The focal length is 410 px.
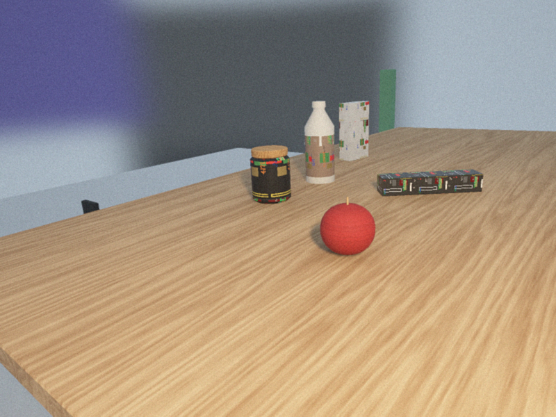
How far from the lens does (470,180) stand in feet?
2.68

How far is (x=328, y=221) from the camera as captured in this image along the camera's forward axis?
540mm

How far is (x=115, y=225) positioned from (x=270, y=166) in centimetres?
30.3

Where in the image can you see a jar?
[270,174]

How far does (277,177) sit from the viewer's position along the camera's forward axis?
79.5cm

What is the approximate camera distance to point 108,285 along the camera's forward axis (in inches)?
20.07

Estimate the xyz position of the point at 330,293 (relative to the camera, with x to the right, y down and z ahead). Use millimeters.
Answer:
(59, 96, 463)

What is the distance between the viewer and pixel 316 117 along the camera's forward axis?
0.92 m

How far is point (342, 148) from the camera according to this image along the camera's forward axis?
3.944 ft

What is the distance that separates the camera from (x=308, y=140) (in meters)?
0.94

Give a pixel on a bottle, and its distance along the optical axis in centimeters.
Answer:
[319,146], 92.8 centimeters

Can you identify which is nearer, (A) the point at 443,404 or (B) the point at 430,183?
(A) the point at 443,404

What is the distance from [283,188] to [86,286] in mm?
412

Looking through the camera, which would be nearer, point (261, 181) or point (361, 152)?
point (261, 181)

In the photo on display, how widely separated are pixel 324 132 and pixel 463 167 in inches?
15.40

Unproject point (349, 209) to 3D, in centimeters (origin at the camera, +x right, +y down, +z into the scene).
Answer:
(9.4, 0.1, 53.6)

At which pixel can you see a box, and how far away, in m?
(354, 130), 1.179 m

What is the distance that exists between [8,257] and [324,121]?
0.65 metres

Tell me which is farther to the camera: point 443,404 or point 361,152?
point 361,152

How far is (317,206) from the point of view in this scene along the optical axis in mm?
782
